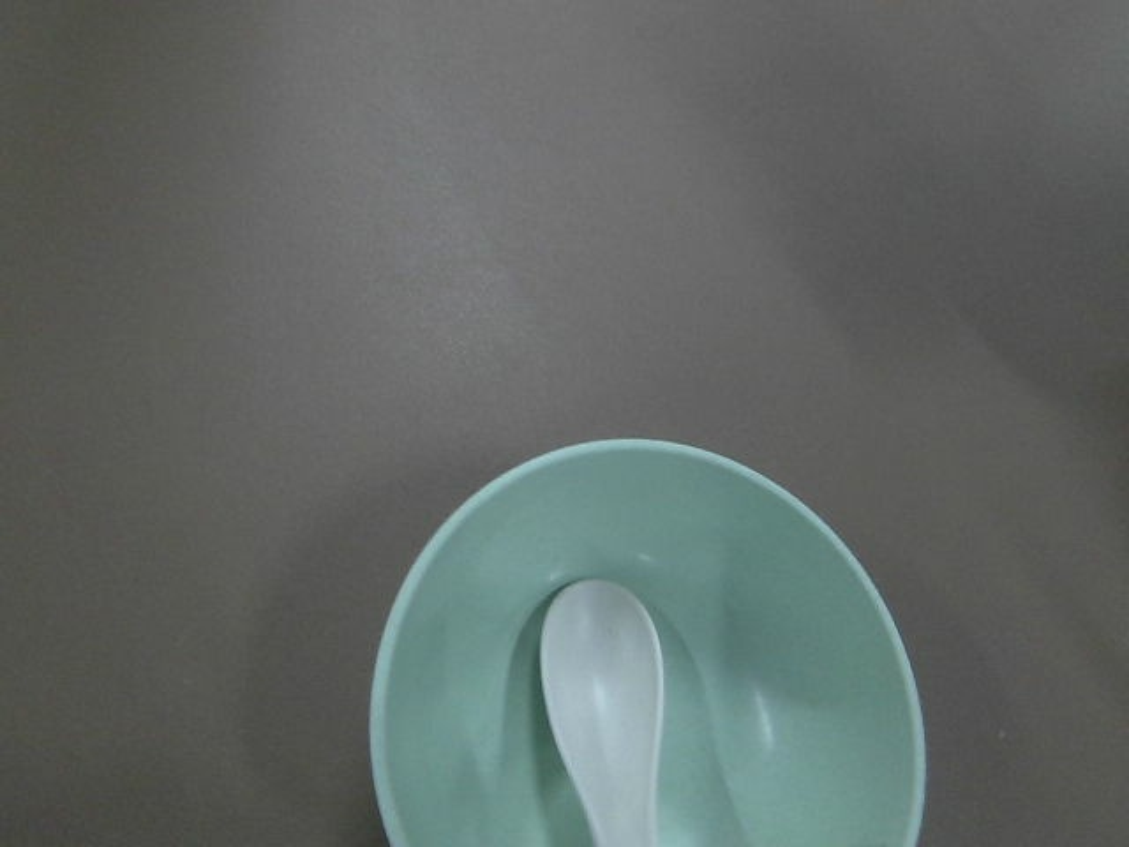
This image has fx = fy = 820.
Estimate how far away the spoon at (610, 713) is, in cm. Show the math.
Real span ≈ 3.4 cm
Edges: (549, 713), (662, 713)
Span in pixels = 662 - 549 = 113 px
Distance from the camera = focal length · real span / span in pixels = 820 · 3.4 / 113 = 24.7 cm
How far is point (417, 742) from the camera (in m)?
0.199
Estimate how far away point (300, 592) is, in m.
0.241
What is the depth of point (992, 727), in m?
0.269
